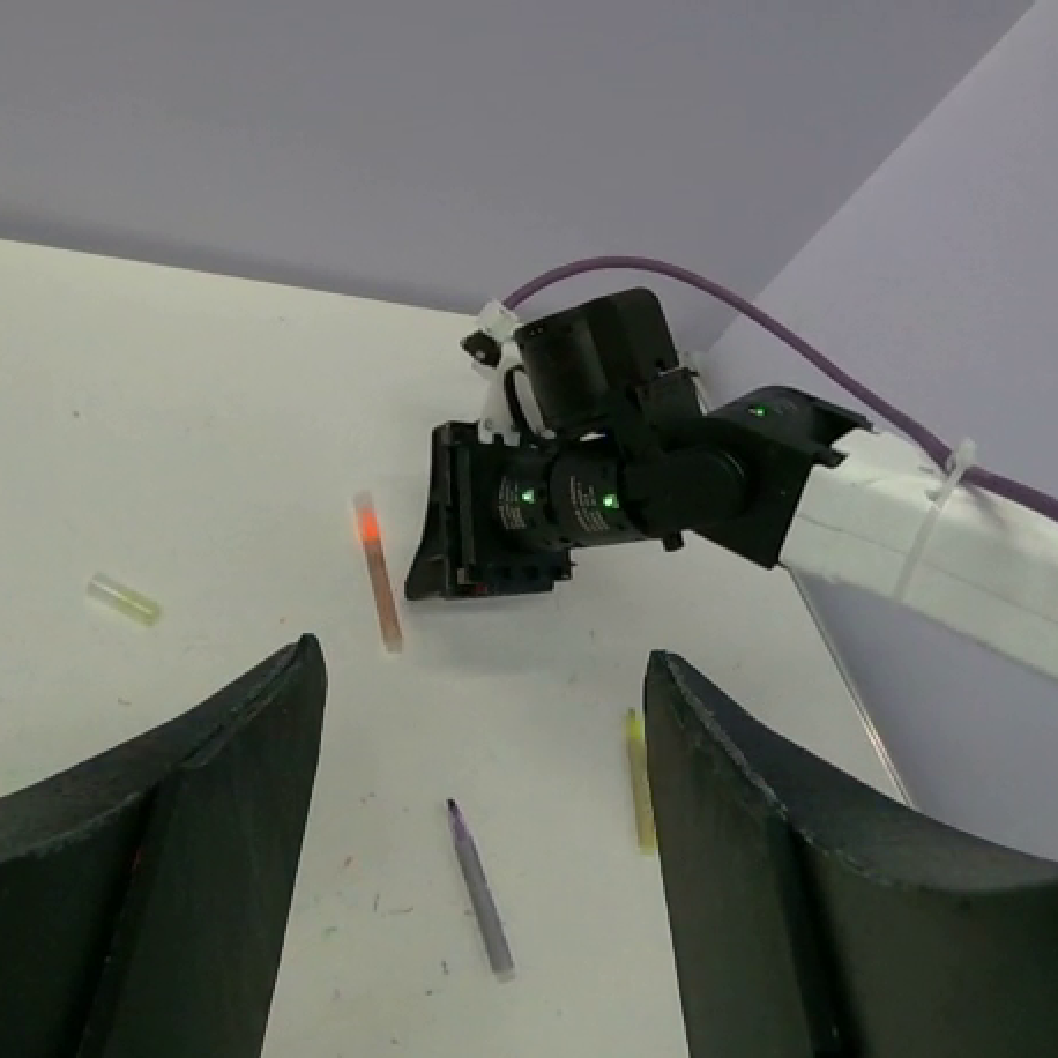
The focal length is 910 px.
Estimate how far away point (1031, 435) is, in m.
0.74
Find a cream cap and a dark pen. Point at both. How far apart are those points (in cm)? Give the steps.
Cream cap: at (123, 601), depth ≈ 51.3 cm
Dark pen: at (474, 883), depth ≈ 53.0 cm
Gap in the image plane ≈ 25.9 cm
Depth gap = 53.0 − 51.3 = 1.7 cm
Total distance = √(gap in the image plane² + depth gap²) = √(25.9² + 1.7²) = 26.0 cm
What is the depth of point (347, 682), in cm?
56.0
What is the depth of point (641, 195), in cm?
77.1
